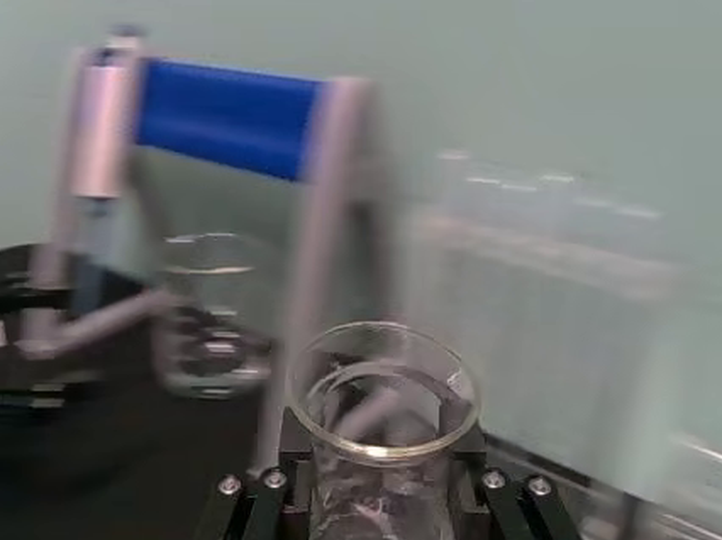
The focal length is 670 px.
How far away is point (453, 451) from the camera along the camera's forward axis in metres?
0.148

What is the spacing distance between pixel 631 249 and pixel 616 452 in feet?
0.546

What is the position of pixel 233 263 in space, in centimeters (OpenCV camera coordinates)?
(-11.1, -0.7, 58.2)

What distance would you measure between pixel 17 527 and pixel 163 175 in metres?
0.374

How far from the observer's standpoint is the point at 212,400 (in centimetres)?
55.4

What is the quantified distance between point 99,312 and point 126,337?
64 mm

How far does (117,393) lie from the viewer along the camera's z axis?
1.815 ft

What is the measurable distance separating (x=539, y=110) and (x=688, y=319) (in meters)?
0.161

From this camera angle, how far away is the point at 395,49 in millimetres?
482

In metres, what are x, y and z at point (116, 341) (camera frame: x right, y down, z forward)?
(-0.232, 0.067, 0.633)

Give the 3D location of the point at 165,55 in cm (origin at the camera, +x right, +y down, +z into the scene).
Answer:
(-19.0, -20.9, 63.0)

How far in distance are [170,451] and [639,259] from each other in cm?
34.5

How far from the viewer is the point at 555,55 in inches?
16.41

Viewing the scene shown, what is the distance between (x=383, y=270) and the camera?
499 millimetres

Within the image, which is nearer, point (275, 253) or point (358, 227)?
point (358, 227)

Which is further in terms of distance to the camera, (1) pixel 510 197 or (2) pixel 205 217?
(2) pixel 205 217

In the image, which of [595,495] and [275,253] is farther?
[275,253]

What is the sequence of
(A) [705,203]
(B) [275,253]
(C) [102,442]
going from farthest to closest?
1. (B) [275,253]
2. (C) [102,442]
3. (A) [705,203]

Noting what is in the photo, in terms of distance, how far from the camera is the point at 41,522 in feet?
1.383

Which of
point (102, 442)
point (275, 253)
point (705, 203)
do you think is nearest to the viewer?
point (705, 203)

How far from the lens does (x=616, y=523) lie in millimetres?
448

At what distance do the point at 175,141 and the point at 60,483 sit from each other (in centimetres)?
25.3

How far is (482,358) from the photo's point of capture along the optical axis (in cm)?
51.3
